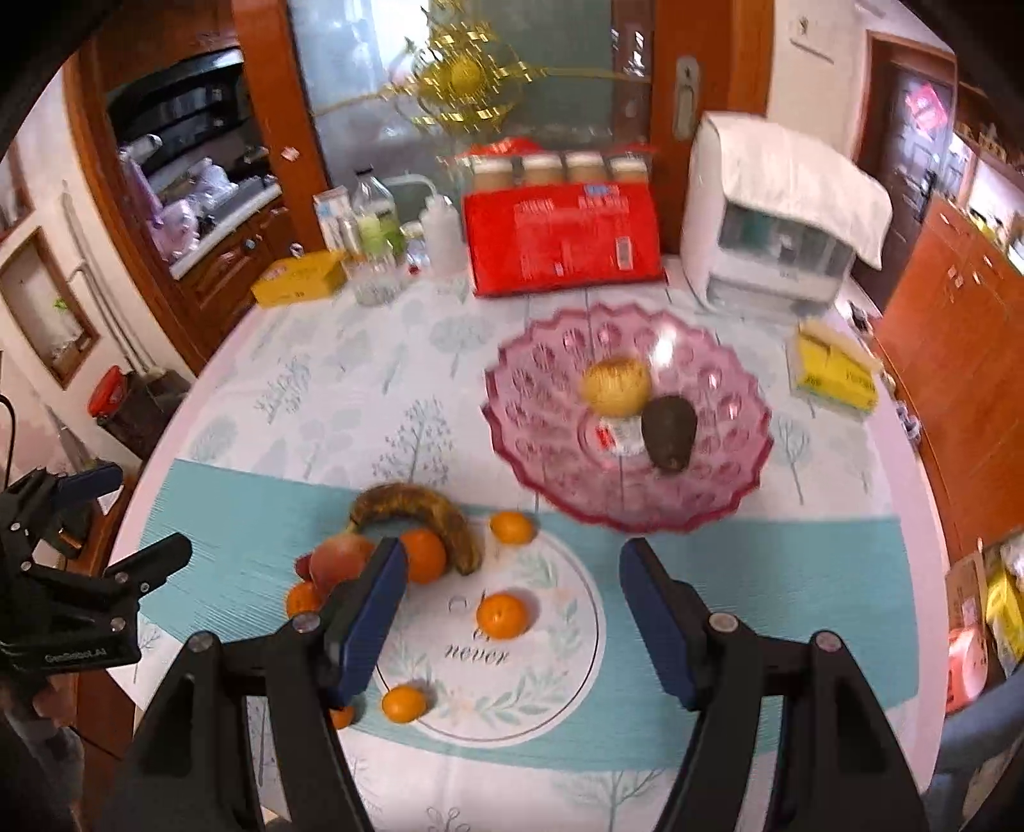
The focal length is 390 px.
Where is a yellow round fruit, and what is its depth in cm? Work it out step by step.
Location: (615, 386)
Edge pixels: (580, 388), (651, 388)
Size in pixels = 651 - 580 = 71 px
True size: about 7.1 cm
Distance = focal length * true size / size in pixels = 390 * 7.1 / 71 = 39.0 cm
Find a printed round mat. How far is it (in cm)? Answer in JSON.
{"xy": [564, 672], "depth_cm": 27.2}
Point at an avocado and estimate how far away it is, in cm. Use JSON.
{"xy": [669, 432], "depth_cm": 33.6}
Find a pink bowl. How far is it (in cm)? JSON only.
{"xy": [736, 487], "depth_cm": 28.7}
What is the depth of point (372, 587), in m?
0.09
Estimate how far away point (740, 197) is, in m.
0.33
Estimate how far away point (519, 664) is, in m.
0.28
